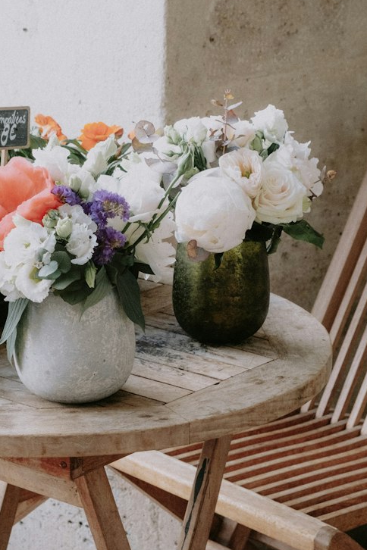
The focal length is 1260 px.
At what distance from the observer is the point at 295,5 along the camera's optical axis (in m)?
2.85

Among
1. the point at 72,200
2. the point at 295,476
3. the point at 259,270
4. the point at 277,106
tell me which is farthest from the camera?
the point at 277,106

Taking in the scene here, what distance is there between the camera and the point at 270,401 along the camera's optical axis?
1.74m

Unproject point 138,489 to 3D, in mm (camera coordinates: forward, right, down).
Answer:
(2414, -87, 413)

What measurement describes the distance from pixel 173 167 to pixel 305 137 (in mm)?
1128

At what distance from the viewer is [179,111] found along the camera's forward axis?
262cm

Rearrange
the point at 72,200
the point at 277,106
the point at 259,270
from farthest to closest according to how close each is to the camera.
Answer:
1. the point at 277,106
2. the point at 259,270
3. the point at 72,200

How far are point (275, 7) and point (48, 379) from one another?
1378 mm

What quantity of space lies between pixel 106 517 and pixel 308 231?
0.54 meters

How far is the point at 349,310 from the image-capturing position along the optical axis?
119 inches

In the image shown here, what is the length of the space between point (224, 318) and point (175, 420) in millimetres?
307

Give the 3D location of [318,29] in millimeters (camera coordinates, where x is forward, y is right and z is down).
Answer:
(2929, 312, -570)

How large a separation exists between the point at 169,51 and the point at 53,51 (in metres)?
0.35

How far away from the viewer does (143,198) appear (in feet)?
5.67

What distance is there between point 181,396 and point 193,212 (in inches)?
10.3

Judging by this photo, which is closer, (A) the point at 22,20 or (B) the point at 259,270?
(B) the point at 259,270

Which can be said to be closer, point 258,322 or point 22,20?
point 258,322

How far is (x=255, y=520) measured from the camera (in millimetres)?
2201

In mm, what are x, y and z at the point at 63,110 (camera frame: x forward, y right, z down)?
(2807, -269, -367)

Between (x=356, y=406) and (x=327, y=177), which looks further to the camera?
(x=356, y=406)

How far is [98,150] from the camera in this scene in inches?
71.0

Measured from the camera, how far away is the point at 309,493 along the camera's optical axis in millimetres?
2354

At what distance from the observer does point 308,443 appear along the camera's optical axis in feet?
8.62
